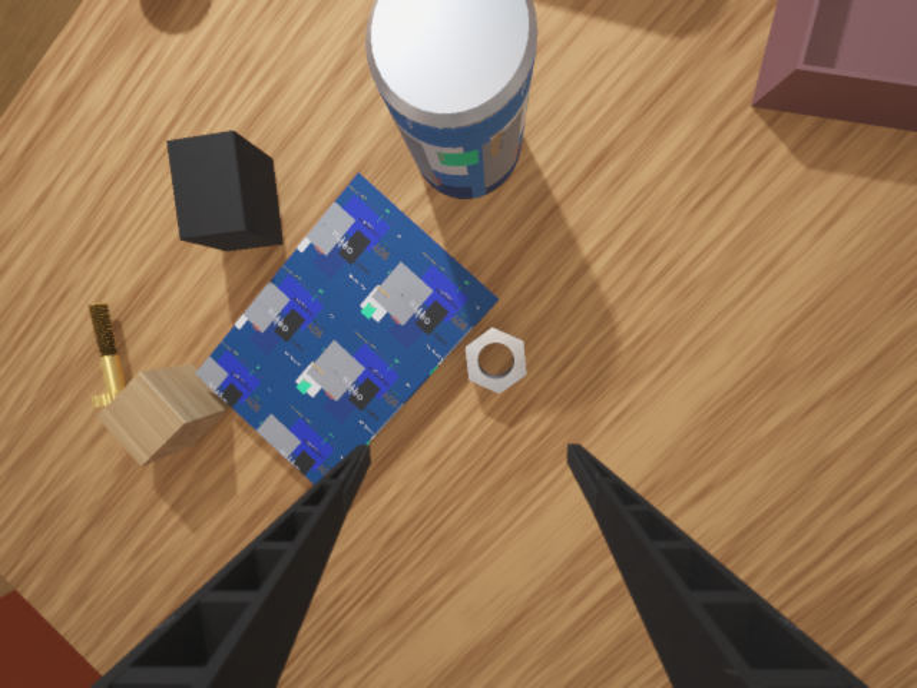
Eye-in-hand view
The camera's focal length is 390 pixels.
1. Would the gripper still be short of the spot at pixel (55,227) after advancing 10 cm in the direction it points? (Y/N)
Y
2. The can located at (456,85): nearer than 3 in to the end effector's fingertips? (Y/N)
N
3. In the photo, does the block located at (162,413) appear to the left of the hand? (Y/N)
Y
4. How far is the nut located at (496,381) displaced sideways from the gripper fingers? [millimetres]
right: 20 mm
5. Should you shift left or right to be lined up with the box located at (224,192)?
left
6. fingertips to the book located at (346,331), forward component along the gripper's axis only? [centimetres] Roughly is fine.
15 cm
